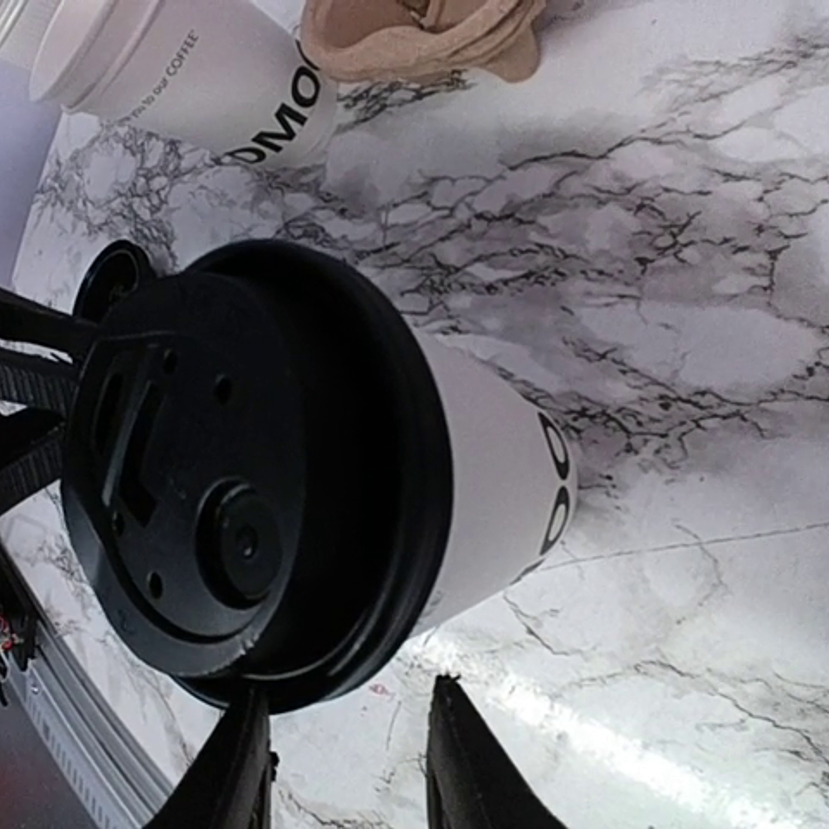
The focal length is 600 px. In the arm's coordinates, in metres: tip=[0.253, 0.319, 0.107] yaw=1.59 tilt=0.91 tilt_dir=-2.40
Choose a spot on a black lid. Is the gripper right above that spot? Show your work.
Black lid: at (259, 479)
Spot straight below the gripper: (557, 619)
Gap right in the image ~ 0.002 m
Gap up in the image ~ 0.039 m
Image right, in the arm's axes = (cos(yaw), sin(yaw)) = (cos(1.59), sin(1.59)) = (-0.019, 1.000)
Image up, in the arm's axes = (-sin(yaw), cos(yaw)) = (-1.000, -0.019)
Move = gap right * image right + gap up * image up = 0.002 * (-0.019, 1.000) + 0.039 * (-1.000, -0.019) = (-0.039, 0.001) m
New position = tip + move = (0.253, 0.319) + (-0.039, 0.001) = (0.214, 0.320) m
Length of the move = sqrt((-0.039)**2 + 0.001**2) = 0.039 m
Lined up (within 0.02 m)? 0.039 >= 0.02, so no
